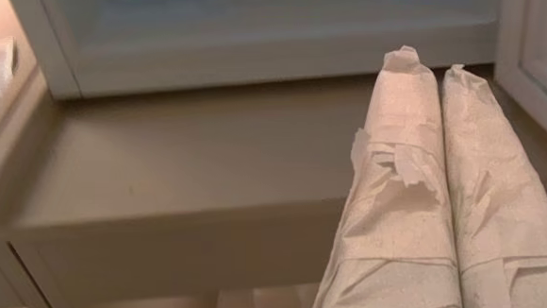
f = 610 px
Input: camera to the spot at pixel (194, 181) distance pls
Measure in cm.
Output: Approximately 44 cm.
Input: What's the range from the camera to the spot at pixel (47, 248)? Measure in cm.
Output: Approximately 46 cm.
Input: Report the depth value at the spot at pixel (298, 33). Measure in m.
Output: Approximately 0.47 m.
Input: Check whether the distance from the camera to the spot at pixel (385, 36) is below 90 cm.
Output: Yes.
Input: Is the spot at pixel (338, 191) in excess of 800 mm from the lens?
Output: No.
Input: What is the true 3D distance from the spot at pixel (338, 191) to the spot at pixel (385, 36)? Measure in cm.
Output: Approximately 13 cm.
